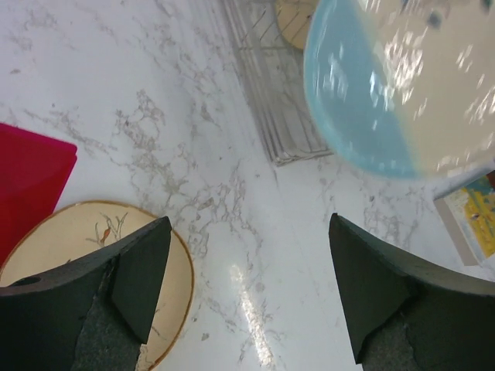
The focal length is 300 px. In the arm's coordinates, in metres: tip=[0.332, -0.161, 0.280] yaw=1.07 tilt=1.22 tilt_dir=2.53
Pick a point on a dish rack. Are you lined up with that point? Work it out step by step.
Dish rack: pixel (271, 63)
Going straight down, the gripper lands at: (189, 262)
Offset right in the picture ≈ 0.116 m
Offset up in the picture ≈ 0.335 m
Picture right, in the arm's axes = (cos(yaw), sin(yaw)) = (cos(1.07), sin(1.07)) = (0.480, 0.877)
Picture up, in the arm's axes = (-sin(yaw), cos(yaw)) = (-0.877, 0.480)
Move = offset right · picture right + offset up · picture up = 0.116 · (0.480, 0.877) + 0.335 · (-0.877, 0.480) = (-0.238, 0.263) m
Goal = tip + move = (0.332, -0.161) + (-0.238, 0.263) = (0.094, 0.102) m
Length of the move = √((-0.238)² + 0.263²) = 0.355 m
Lined up (within 0.02 m)? 0.355 ≥ 0.02, so no
